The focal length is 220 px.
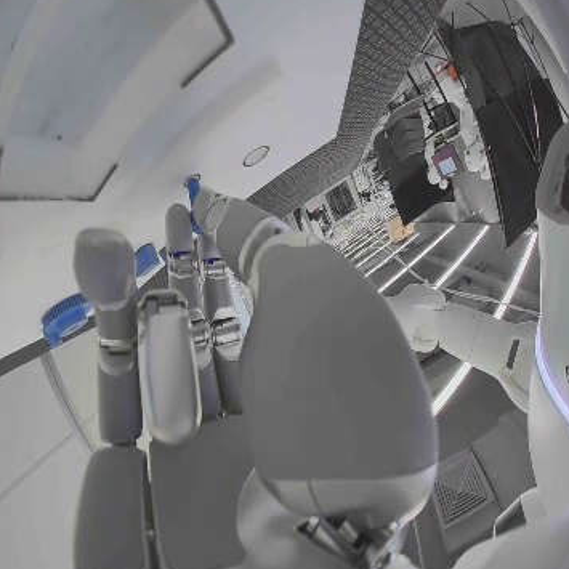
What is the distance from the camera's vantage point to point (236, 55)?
64mm

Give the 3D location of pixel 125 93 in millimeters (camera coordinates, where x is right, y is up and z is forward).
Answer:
(-41, 41, 39)

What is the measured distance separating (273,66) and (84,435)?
1.218 m

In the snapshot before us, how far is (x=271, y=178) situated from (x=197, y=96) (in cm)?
16.9

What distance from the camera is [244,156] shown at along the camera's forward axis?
0.466ft

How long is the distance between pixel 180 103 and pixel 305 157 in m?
0.206

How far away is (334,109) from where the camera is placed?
0.528ft

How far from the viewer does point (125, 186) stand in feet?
0.276

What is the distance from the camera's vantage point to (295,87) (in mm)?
105

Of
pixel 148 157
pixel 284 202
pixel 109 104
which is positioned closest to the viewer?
pixel 109 104

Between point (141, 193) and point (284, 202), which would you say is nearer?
point (141, 193)

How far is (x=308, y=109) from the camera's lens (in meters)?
0.137

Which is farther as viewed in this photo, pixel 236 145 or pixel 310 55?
pixel 236 145

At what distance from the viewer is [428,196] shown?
251.5 cm

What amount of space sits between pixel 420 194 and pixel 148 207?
10.687 feet

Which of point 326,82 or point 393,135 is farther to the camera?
point 393,135

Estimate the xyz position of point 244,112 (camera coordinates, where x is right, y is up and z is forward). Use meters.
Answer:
(-0.020, 0.073, 0.099)

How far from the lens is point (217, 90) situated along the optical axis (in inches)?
2.87

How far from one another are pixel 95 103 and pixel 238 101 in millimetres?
69

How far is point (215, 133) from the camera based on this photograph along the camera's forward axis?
9.9 cm

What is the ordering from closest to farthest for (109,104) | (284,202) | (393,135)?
1. (109,104)
2. (284,202)
3. (393,135)

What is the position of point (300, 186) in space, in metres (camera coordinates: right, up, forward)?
(0.031, 0.141, 0.376)

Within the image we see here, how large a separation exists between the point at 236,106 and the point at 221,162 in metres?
0.045
